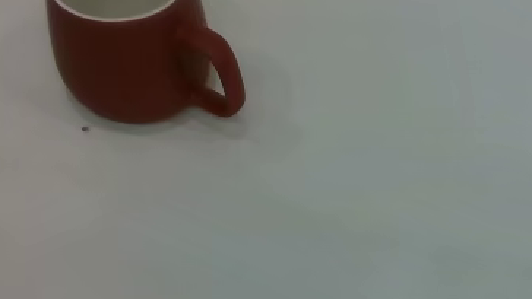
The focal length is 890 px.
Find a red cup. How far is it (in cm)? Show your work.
Location: (123, 35)
Endpoints: (52, 43), (205, 17)
Size in the image = sqrt((205 - 52)**2 + (43 - 17)**2) = 155 px
Actual size ~ 9.2 cm
Depth = focal length * actual size / size in the image = 890 * 9.2 / 155 = 52.8 cm
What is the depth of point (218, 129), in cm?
58.8
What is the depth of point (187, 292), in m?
0.524
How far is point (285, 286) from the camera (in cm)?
53.2
